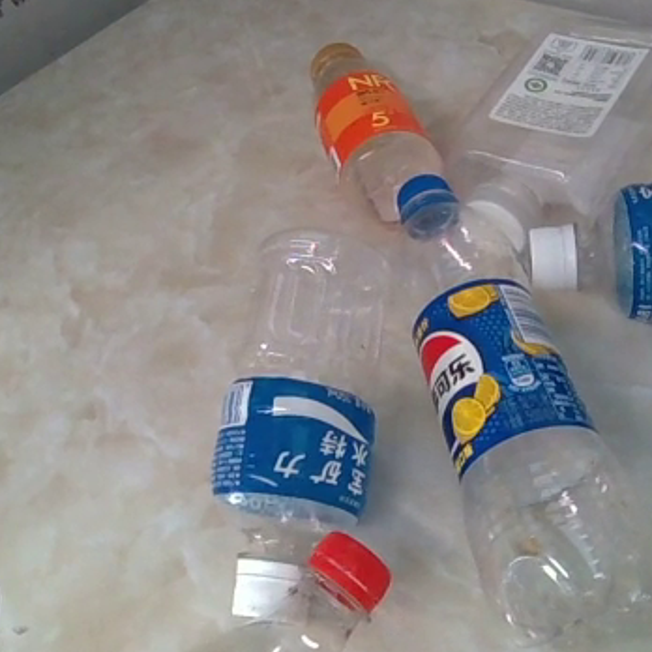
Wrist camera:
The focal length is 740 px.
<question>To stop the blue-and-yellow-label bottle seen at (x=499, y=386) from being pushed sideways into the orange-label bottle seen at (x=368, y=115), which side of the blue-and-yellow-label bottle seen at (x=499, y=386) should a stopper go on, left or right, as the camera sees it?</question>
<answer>left</answer>
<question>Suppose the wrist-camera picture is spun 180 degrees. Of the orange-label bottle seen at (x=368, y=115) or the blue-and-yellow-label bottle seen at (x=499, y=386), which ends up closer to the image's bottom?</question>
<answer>the orange-label bottle</answer>
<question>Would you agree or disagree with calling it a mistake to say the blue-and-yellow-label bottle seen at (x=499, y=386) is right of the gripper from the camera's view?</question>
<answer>disagree</answer>
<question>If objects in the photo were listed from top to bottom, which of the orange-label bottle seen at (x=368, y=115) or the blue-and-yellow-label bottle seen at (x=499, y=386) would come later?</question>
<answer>the blue-and-yellow-label bottle</answer>
